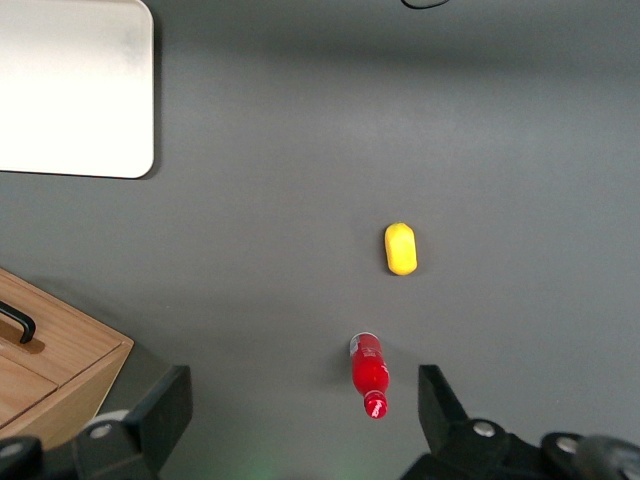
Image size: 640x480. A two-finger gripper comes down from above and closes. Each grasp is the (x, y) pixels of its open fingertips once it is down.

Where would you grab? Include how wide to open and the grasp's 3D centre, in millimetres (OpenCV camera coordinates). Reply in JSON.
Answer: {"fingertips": [[354, 395], [390, 387]], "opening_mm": 49, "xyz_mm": [62, 197, 500]}

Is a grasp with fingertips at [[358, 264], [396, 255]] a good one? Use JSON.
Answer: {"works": false, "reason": "finger_hits_object"}

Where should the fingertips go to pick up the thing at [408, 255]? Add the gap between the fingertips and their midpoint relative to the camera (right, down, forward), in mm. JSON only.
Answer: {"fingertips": [[379, 250], [418, 245]], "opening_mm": 63, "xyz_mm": [117, 13, 616]}

